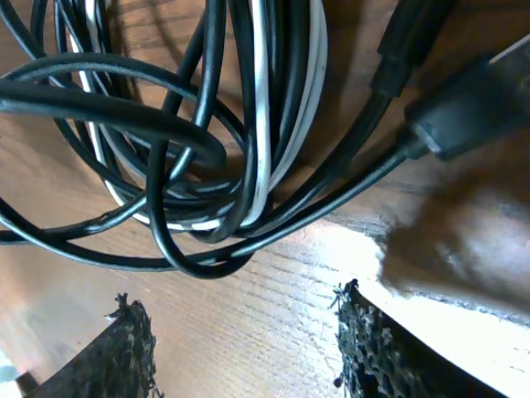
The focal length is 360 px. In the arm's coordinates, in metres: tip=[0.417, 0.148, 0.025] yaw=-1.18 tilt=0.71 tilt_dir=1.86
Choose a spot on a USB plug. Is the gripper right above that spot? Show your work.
USB plug: pixel (493, 95)
Going straight down, the gripper lands at: (304, 273)
Error right in the picture ≈ 0.041 m
Error up in the picture ≈ 0.060 m
Picture right, in the arm's axes = (cos(yaw), sin(yaw)) = (cos(-1.18), sin(-1.18)) = (0.381, -0.925)
Picture up, in the arm's axes = (-sin(yaw), cos(yaw)) = (0.925, 0.381)
Move = error right · picture right + error up · picture up = 0.041 · (0.381, -0.925) + 0.060 · (0.925, 0.381) = (0.071, -0.015) m
New position = tip + move = (0.417, 0.148) + (0.071, -0.015) = (0.488, 0.133) m
Length of the move = √(0.071² + (-0.015)²) = 0.073 m
Lined up (within 0.02 m)? 0.073 ≥ 0.02, so no
